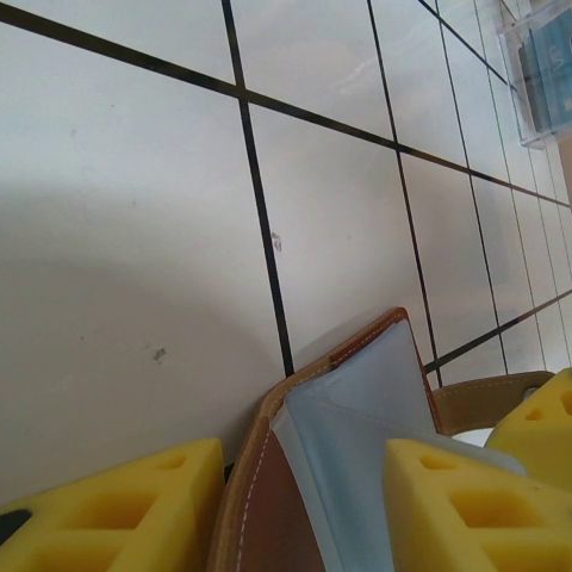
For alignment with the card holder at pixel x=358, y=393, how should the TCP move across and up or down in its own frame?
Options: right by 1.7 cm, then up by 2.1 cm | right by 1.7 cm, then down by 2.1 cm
right by 1.7 cm, then down by 2.1 cm
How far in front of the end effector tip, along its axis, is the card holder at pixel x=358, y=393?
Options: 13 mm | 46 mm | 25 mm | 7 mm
46 mm
